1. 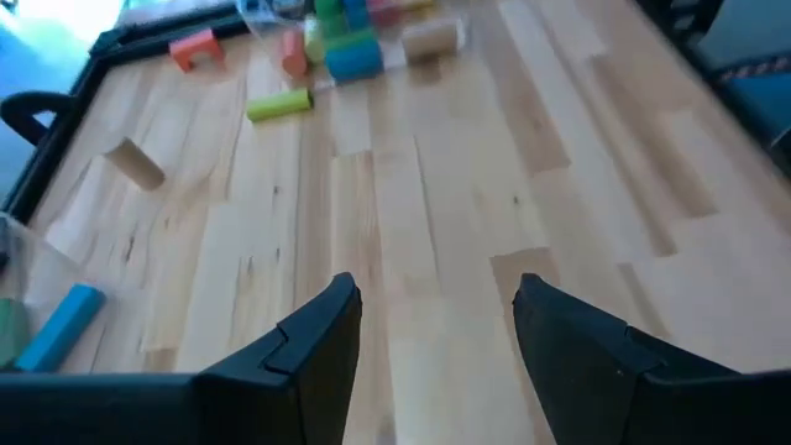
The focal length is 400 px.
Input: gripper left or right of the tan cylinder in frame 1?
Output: right
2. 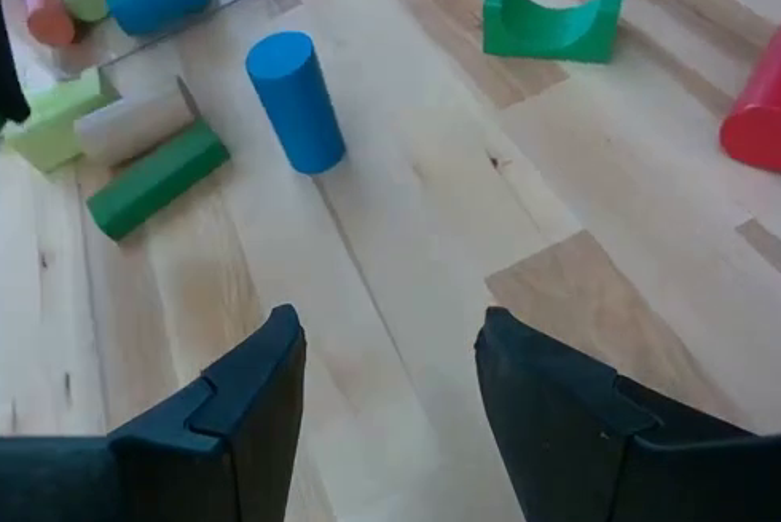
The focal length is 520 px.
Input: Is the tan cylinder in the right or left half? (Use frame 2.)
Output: left
